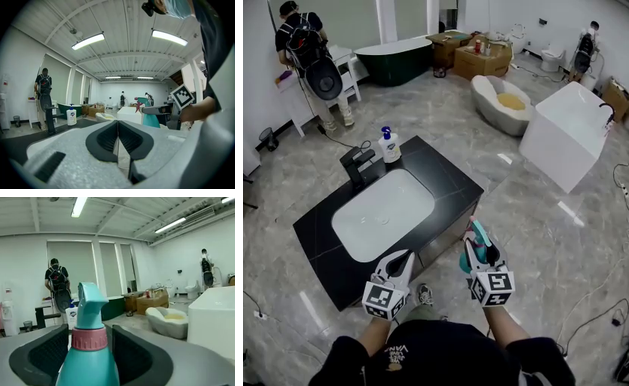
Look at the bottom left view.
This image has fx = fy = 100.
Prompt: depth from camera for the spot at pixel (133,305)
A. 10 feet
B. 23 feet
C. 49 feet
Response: A. 10 feet

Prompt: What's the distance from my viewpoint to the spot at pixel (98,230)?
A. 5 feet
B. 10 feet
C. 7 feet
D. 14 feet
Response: B. 10 feet

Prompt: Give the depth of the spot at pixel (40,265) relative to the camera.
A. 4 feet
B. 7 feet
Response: B. 7 feet

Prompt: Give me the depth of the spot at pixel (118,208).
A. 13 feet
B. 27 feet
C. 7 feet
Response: C. 7 feet

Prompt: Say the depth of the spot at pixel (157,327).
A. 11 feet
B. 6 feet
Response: B. 6 feet

